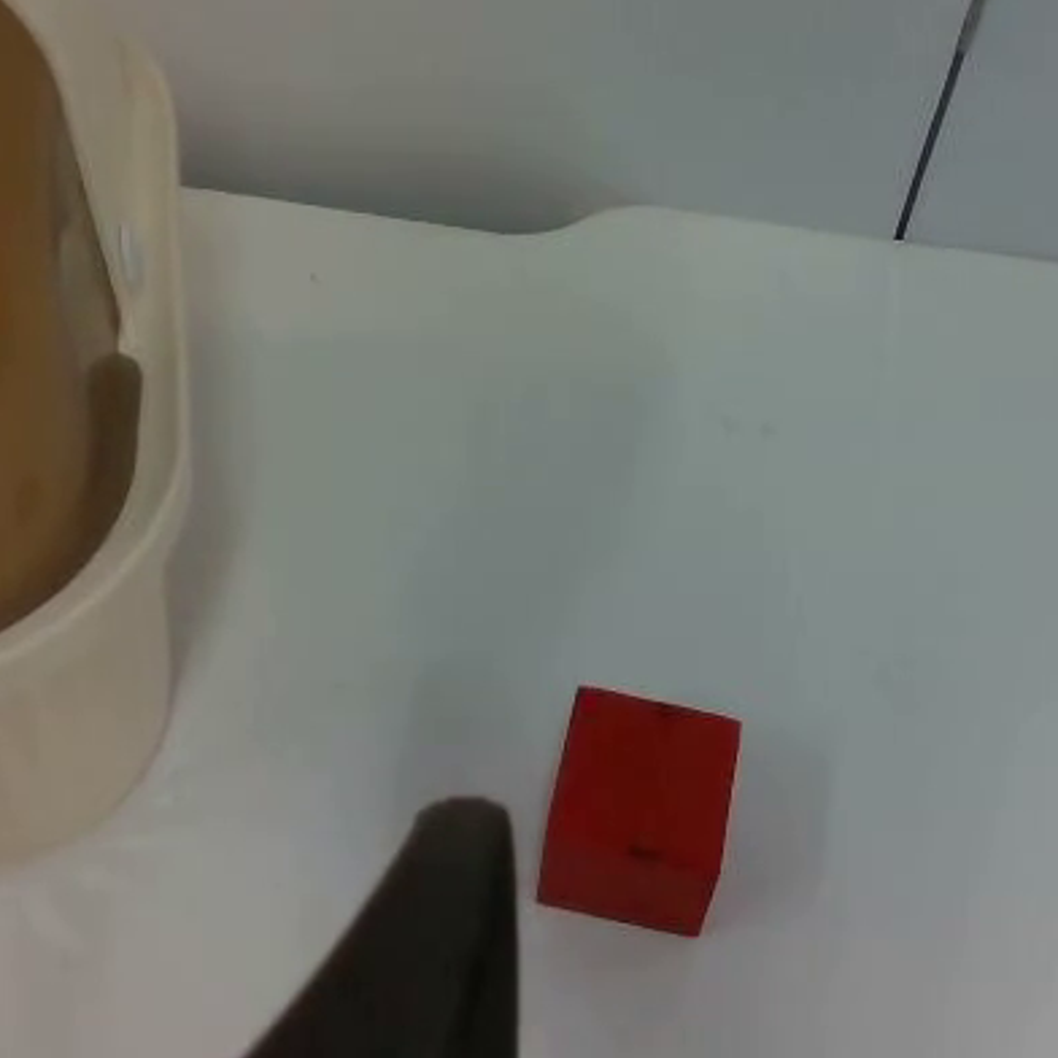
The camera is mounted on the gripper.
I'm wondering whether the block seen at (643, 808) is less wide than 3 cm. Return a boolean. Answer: false
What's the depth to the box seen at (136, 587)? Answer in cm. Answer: ~40.5 cm
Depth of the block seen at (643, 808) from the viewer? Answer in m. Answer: ~0.463 m
